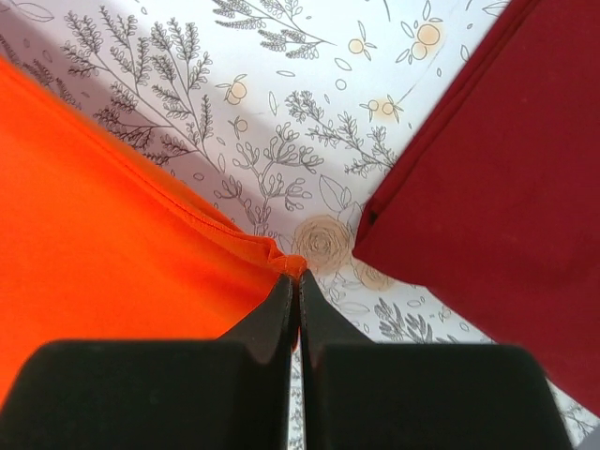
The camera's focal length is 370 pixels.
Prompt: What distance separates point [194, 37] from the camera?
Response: 21.3 centimeters

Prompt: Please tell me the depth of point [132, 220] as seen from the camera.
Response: 21.5 centimeters

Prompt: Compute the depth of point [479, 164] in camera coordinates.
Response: 20.8 centimeters

